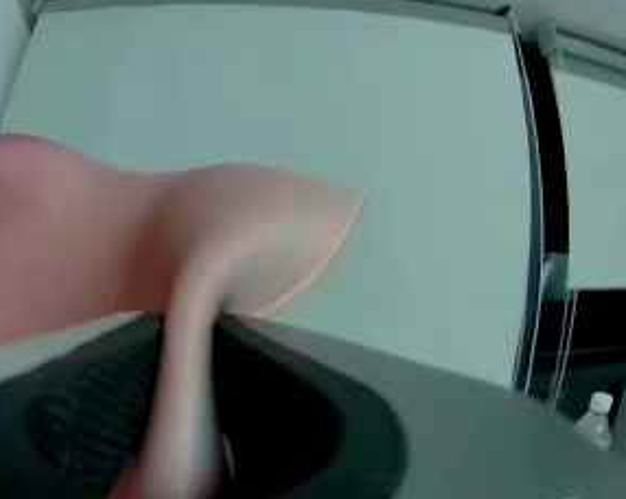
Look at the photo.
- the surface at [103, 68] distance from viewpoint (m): 0.578
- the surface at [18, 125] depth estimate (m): 0.553
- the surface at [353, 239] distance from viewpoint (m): 0.659
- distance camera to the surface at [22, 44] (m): 0.550
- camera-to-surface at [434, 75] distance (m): 0.674
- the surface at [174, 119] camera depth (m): 0.607
